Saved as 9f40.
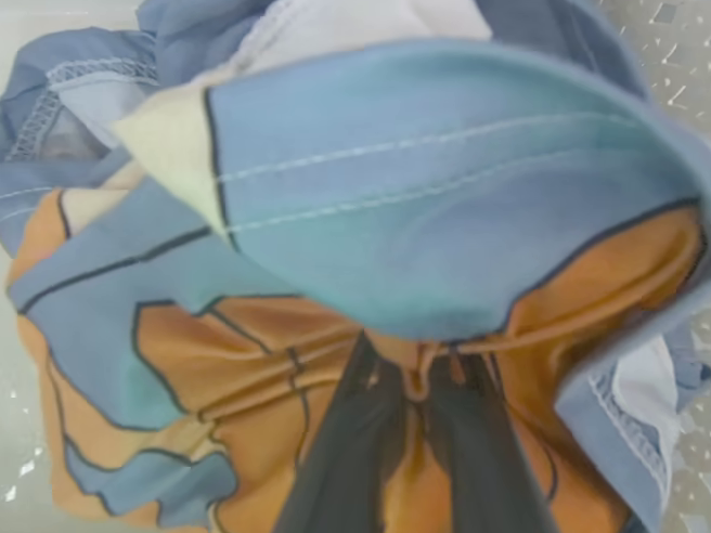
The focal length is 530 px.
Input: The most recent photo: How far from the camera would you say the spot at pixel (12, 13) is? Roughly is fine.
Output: 157 millimeters from the camera.
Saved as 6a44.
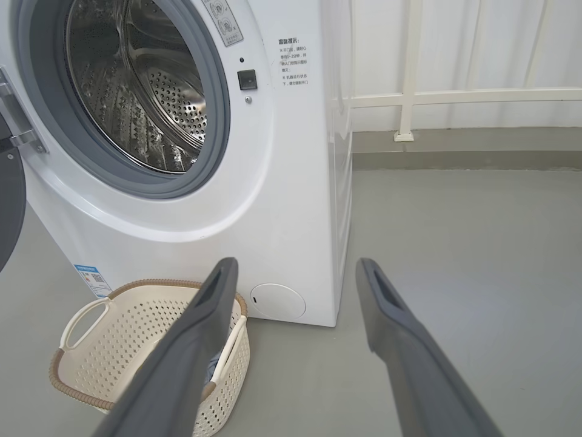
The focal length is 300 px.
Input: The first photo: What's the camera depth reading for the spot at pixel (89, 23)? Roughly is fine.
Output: Depth: 160 millimeters.
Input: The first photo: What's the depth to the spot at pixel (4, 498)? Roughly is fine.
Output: Roughly 179 millimeters from the viewpoint.
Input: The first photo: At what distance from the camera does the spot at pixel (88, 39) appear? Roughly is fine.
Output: About 159 millimeters.
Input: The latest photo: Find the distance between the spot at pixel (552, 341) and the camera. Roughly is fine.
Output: The depth is 494 millimeters.
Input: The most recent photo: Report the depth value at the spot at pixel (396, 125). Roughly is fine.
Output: 1145 millimeters or so.
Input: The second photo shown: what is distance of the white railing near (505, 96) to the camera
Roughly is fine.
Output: I'd estimate 963 millimeters.
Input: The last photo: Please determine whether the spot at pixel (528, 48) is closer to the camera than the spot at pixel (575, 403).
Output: no
